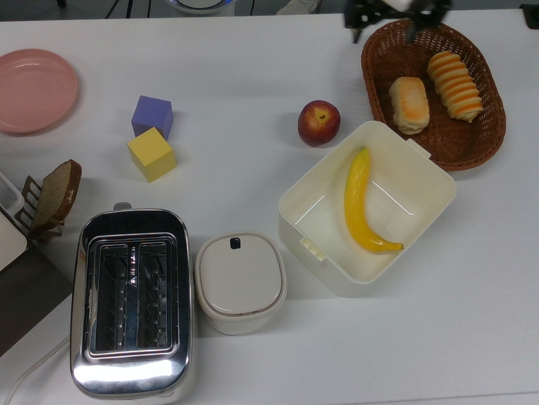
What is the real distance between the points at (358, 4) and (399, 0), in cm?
11.3
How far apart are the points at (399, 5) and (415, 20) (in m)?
0.146
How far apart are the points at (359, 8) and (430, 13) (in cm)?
12.6
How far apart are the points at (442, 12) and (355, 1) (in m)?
0.132
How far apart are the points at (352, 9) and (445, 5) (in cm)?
12.9
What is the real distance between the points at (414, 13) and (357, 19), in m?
0.081
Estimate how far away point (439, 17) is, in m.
0.731
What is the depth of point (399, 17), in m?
0.731
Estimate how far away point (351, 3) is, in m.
0.722
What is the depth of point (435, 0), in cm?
70.7
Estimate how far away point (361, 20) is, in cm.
75.1
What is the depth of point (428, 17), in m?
0.752
